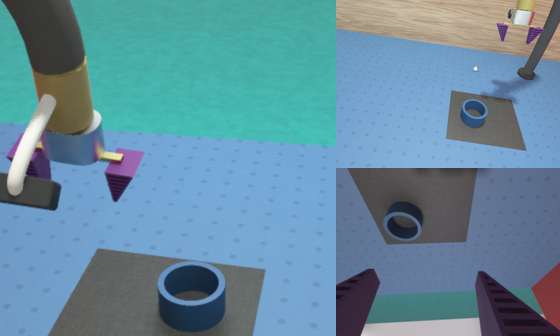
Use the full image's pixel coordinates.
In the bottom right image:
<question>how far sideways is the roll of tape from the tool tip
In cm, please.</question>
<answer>Something like 12.5 centimeters left.</answer>
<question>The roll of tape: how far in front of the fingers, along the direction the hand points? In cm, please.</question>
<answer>Something like 26.5 centimeters.</answer>
